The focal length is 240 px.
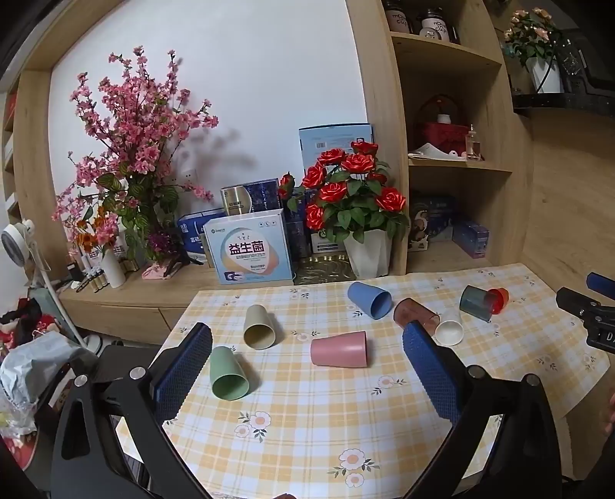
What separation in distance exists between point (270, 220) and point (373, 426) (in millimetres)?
612

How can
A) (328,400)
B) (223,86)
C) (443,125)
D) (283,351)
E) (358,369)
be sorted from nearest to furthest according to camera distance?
(328,400)
(358,369)
(283,351)
(443,125)
(223,86)

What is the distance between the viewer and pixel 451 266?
28.82 inches

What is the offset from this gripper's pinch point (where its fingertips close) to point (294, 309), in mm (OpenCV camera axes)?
(-31, 109, 483)

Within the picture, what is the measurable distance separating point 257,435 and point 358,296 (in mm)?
385

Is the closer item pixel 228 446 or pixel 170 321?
pixel 228 446

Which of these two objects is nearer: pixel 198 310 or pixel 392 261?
pixel 198 310

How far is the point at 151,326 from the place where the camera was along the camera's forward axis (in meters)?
0.818

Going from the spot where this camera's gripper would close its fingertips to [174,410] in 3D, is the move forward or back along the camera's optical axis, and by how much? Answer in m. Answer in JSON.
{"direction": "back", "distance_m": 0.063}

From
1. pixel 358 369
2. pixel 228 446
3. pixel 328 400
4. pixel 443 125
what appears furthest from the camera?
pixel 443 125

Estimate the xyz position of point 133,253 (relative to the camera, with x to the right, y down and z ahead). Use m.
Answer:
(-0.831, -0.010, 0.918)

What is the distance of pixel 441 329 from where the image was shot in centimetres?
42.3

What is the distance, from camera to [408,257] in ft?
2.742

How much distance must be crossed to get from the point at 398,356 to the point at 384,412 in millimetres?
135

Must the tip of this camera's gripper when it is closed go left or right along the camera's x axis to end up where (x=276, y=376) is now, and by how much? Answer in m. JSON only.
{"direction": "left", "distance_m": 0.057}

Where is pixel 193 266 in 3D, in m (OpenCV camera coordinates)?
(-0.515, 0.053, 1.003)

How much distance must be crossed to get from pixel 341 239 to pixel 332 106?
55.5 centimetres

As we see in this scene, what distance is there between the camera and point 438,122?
2.229ft

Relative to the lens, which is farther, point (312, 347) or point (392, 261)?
point (392, 261)

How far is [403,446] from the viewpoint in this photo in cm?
25.0

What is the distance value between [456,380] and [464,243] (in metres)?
0.957

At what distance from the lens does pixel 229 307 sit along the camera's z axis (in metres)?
0.649

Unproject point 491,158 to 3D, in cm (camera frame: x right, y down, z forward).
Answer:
(66.1, -34.3, 59.5)

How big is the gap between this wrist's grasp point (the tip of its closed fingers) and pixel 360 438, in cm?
30.7

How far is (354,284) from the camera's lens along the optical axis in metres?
0.596

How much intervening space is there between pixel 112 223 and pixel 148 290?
1.244 ft

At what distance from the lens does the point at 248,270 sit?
0.799m
